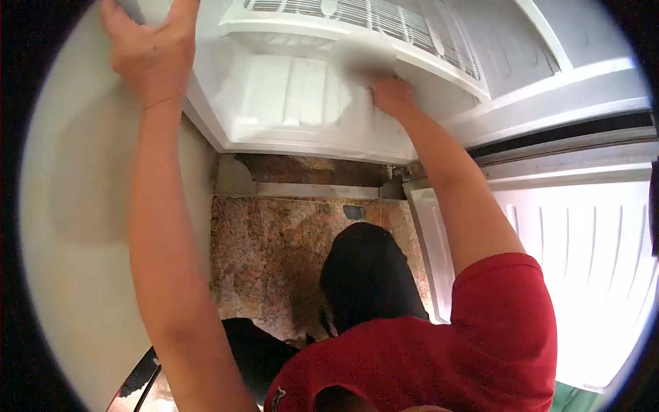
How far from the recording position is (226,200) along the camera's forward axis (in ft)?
1.82

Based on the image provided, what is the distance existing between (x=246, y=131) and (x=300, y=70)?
193 mm

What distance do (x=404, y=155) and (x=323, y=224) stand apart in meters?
0.31

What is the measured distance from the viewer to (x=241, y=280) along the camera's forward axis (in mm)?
575

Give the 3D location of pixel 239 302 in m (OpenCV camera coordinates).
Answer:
(-0.329, 0.300, 0.570)

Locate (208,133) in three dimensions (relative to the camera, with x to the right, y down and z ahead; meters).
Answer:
(-0.236, -0.132, 0.300)

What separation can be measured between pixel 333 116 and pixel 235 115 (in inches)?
8.18

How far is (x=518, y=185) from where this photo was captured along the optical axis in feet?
0.77

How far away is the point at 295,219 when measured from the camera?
2.026 feet

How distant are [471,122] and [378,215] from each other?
0.46 m

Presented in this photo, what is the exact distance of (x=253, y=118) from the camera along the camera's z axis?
1.220 feet

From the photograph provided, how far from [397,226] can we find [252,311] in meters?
0.57

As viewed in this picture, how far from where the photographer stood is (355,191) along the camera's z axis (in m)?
0.58

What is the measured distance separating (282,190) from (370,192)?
240mm

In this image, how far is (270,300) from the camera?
597 mm

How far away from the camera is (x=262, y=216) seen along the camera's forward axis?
58.8 centimetres

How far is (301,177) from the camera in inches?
25.56

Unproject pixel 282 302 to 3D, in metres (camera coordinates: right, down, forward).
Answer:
(-0.192, 0.298, 0.605)
